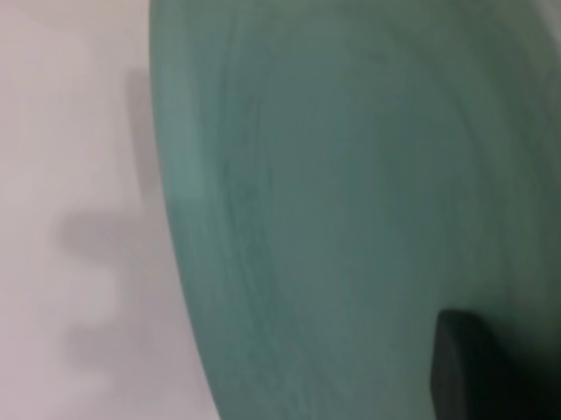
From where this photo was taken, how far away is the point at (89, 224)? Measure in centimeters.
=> 35 centimeters
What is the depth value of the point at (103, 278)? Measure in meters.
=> 0.35 meters
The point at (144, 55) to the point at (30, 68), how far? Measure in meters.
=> 0.07 meters
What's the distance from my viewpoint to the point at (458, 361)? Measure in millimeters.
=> 105 millimeters
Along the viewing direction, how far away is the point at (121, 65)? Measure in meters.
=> 0.35 meters
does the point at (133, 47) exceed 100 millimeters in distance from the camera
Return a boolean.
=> true
